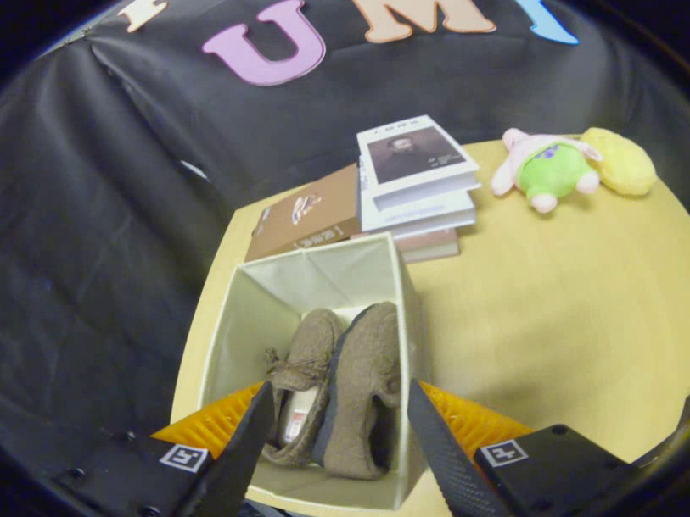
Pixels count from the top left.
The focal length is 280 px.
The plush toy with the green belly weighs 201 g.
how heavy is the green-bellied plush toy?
201 g
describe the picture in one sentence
A gripper with orange fingers is at an open cream box holding brown shoes on a light wooden table, with books and plush toys behind it and a black cloth with colorful letters in the background.
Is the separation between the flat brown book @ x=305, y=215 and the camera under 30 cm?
No
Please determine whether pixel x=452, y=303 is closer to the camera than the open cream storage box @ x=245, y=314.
No
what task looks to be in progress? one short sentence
The gripper seems to be handling an open storage box with a pair of shoes in it.
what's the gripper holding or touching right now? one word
Box
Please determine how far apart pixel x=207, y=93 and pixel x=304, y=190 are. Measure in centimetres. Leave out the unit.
50.7
